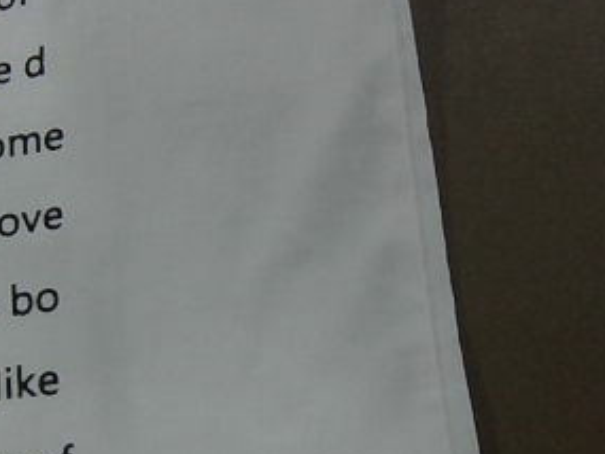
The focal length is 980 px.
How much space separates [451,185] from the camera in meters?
0.248

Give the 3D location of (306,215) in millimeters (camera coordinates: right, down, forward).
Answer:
(1, -3, 254)

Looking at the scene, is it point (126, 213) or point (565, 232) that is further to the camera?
point (126, 213)

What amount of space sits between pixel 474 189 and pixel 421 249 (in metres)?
0.020

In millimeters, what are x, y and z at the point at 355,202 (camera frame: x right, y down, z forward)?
(14, -6, 251)

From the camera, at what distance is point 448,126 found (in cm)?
25.2

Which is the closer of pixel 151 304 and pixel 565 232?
pixel 565 232

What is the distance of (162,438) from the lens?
0.251 m

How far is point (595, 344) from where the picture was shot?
23.2 centimetres

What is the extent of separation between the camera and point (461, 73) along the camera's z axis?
254 millimetres

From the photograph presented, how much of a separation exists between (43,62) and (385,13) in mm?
98

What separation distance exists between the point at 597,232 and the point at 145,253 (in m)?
0.116

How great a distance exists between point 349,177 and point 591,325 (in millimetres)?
71

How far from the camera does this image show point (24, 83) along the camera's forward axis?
28.1 centimetres

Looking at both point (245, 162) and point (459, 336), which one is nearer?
point (459, 336)

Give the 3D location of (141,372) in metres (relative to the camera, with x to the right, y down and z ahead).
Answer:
(-0.042, 0.038, 0.256)

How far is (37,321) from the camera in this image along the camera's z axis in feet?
0.873

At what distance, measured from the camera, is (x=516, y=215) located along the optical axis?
0.797 ft

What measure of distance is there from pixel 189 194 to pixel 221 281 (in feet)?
0.084

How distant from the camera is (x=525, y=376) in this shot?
0.769ft

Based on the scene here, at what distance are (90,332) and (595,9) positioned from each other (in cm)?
15.5
